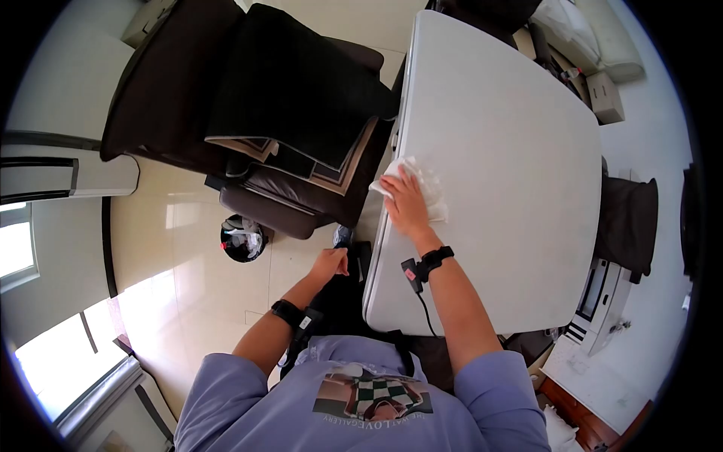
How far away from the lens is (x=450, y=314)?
0.323 meters

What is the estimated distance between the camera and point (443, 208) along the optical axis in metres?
0.487

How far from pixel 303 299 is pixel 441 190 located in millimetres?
377

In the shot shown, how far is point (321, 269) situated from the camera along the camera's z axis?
460 mm

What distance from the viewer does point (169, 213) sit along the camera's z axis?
2.128 meters

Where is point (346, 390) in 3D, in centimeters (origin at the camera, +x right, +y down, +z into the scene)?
(0.1, 19.4, 21.8)

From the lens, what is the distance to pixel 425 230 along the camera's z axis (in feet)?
1.477

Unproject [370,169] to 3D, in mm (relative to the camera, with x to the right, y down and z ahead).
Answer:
(85, -192, 810)

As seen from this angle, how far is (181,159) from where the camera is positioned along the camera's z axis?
1.638 ft

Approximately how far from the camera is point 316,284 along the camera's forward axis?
1.449 feet

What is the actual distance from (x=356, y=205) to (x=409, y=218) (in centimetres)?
38.9

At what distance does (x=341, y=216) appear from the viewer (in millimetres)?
817

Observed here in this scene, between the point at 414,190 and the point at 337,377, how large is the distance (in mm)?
400

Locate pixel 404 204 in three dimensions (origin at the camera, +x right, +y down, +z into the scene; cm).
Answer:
(12.2, -4.0, 47.1)

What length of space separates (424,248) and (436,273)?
0.225ft

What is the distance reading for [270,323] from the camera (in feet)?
1.206
